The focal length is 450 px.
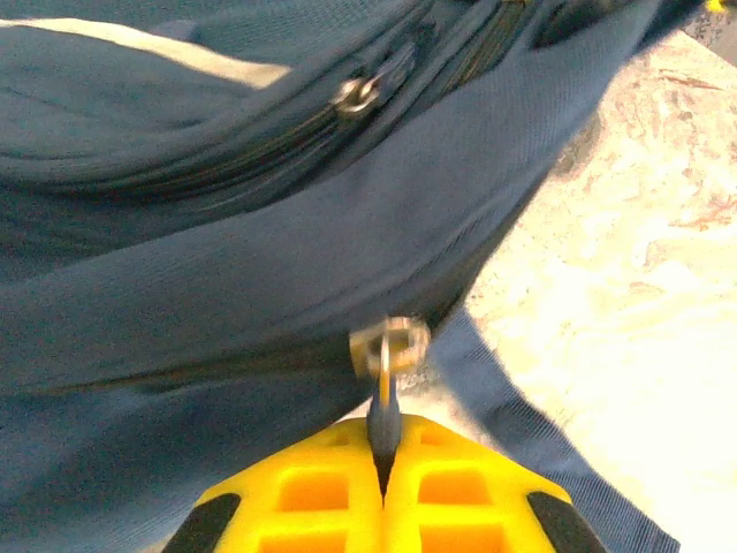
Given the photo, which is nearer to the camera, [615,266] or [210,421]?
[210,421]

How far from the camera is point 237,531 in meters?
0.06

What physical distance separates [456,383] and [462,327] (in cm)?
2.7

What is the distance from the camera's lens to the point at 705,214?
0.28m

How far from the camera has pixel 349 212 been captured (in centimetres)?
12.3

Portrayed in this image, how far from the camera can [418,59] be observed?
154mm

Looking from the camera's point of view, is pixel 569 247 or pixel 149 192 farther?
pixel 569 247

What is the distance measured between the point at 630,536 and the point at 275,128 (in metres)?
0.21

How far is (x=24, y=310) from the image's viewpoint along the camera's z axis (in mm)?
118

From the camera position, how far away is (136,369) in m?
0.12

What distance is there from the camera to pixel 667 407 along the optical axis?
21.7 centimetres

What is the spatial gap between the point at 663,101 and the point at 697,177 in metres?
0.07

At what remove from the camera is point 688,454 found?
0.21 metres

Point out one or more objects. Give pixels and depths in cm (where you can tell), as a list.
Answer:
- bag (230,265): 11.7 cm
- metal ring (394,343)

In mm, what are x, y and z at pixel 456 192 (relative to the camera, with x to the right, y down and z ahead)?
(22, -23, 123)

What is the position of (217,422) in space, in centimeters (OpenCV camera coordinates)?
(-5.2, 4.8, 14.9)

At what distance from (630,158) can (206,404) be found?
11.36 inches

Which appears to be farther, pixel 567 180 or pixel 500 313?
pixel 567 180
